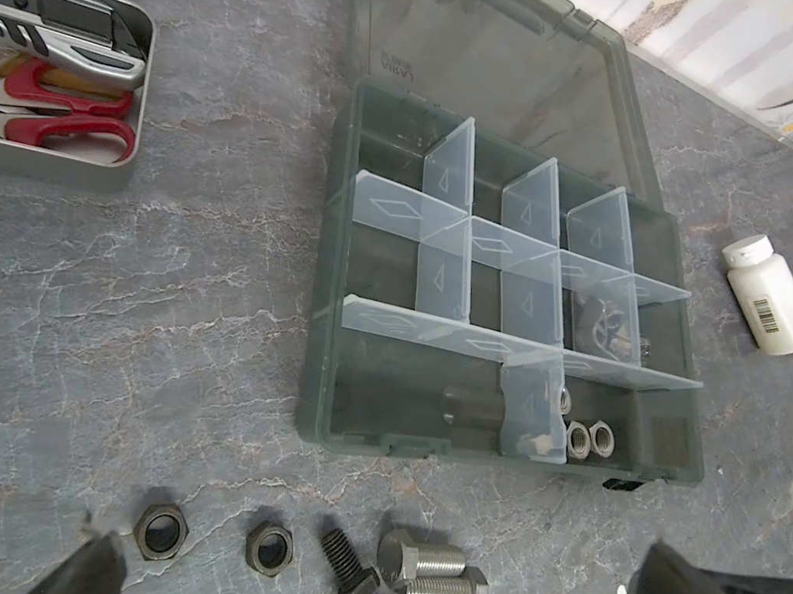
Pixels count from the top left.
Query: Need to know: does aligning with the loose screws @ (x=421, y=582) require a leftward move of the jaws? Answer in JSON.
Result: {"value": false}
Query: Tell me the along-axis distance from the gripper's tips to the loose screws @ (x=421, y=582). Answer in m. Roughly is fine. Answer in JSON.
Result: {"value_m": 0.12}
Query: Based on the hand-eye camera, up or down to aim at the loose screws @ (x=421, y=582)? Answer in JSON.
Result: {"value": "down"}
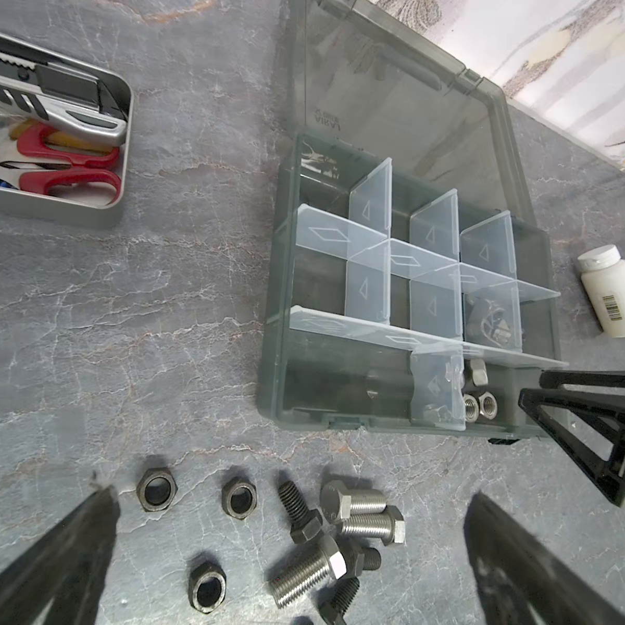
Query: Need to know: does aligning with the silver screws @ (x=357, y=506) require a leftward move of the jaws? Answer in JSON.
Result: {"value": false}
Query: Tell me the along-axis distance from the gripper's tips to the silver screws @ (x=357, y=506). Answer in m. Roughly is fine. Answer in JSON.
Result: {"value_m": 0.10}
Query: Based on the hand-eye camera, up or down to aim at the black screws @ (x=298, y=508)? Answer in JSON.
Result: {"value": "down"}
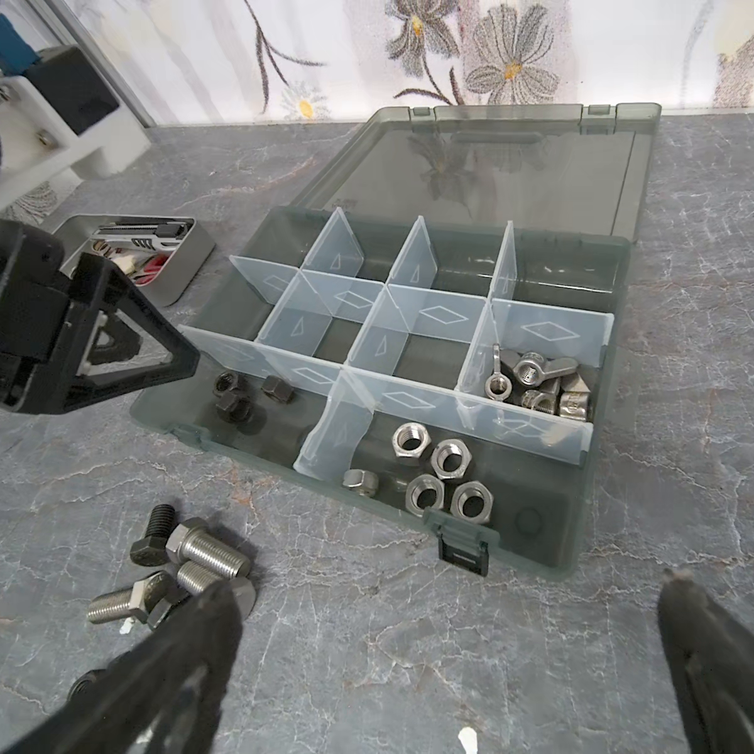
Query: Need to know: does aligning with the shallow steel tray @ (x=183, y=261) require a leftward move of the jaws? Answer in JSON.
Result: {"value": true}
Query: Tell me the along-axis distance from the gripper's tips to the shallow steel tray @ (x=183, y=261). Answer in m. Roughly is fine. Answer in JSON.
Result: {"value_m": 0.35}
Query: Based on the hand-eye camera, up or down to aim at the smoky lid @ (x=514, y=170)? Answer in JSON.
Result: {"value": "up"}
